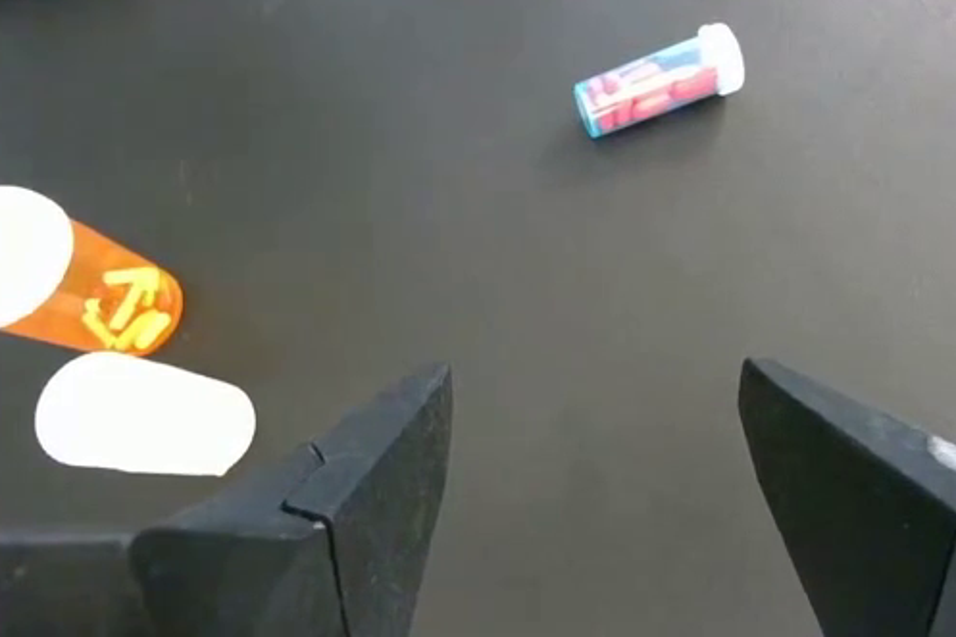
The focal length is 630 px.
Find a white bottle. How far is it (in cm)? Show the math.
Position in the image: (143, 418)
Edge pixels: (38, 403), (254, 427)
Apparent size = sqrt((254 - 38)**2 + (427 - 403)**2) = 217 px
Real size ~ 6.7 cm
Distance from the camera = focal length * real size / apparent size = 630 * 6.7 / 217 = 19.5 cm
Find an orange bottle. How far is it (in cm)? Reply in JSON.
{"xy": [58, 301], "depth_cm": 19.2}
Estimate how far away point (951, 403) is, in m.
0.209
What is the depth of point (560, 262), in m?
0.240
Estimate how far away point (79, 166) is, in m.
0.278
